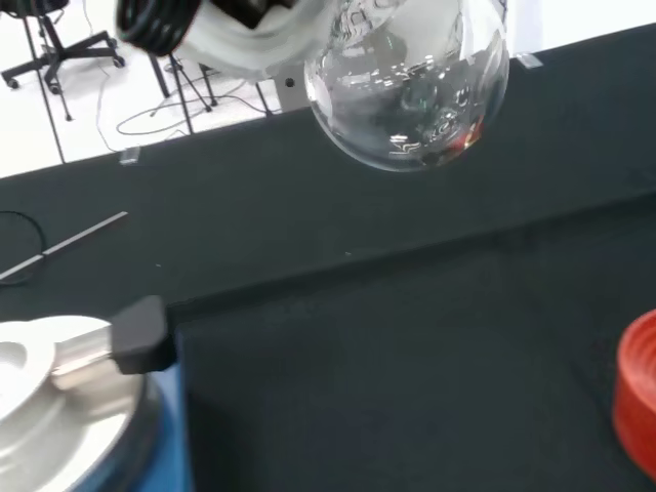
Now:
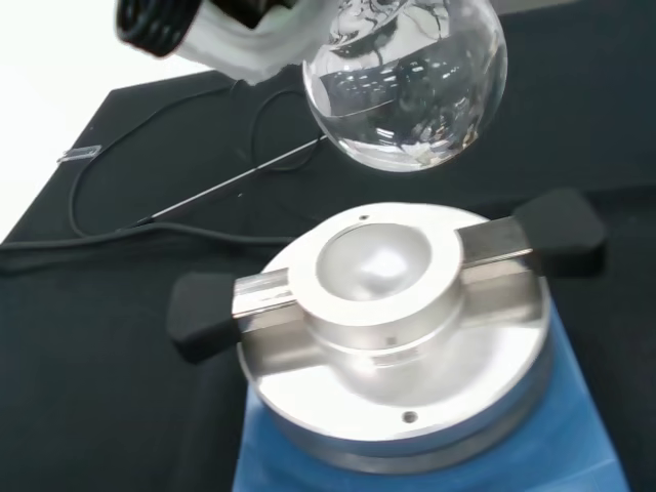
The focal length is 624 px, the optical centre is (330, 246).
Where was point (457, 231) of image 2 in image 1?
[56, 344]
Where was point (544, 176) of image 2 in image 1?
[241, 269]
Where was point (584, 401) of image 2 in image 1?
[175, 478]
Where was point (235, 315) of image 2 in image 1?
out of view
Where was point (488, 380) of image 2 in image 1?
[64, 476]
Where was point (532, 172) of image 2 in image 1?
[232, 266]
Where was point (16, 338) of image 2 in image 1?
out of view
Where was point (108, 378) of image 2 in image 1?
out of view
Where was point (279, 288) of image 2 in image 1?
out of view
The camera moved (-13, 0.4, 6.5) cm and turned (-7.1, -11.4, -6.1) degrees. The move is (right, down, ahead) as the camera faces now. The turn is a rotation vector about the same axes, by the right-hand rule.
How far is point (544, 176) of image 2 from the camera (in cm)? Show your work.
Same point in image 1: (241, 269)
Lens distortion: small
Corrected for the turn = (241, 269) rotated by (7.1, 11.4, 6.1) degrees = (368, 189)
Parallax in x = 368 − 544 = -176 px
Pixels from centre = 368 − 330 = 38 px
Depth = (focal length × move right − pixels from centre × move ahead) ÷ parallax = (624 × (-13) − 38 × 6.5) ÷ (-176) = (-8112 − 247) ÷ (-176) = -8359 ÷ (-176) = 47.5 cm
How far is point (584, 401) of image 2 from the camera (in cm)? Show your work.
Same point in image 1: (175, 478)
Lens distortion: small
Corrected for the turn = (175, 478) rotated by (7.1, 11.4, 6.1) degrees = (287, 378)
Parallax in x = 287 − 584 = -297 px
Pixels from centre = 287 − 330 = -43 px
Depth = (focal length × move right − pixels from centre × move ahead) ÷ parallax = (624 × (-13) − (-43) × 6.5) ÷ (-297) = (-8112 − (-279.5)) ÷ (-297) = -7832.5 ÷ (-297) = 26.4 cm
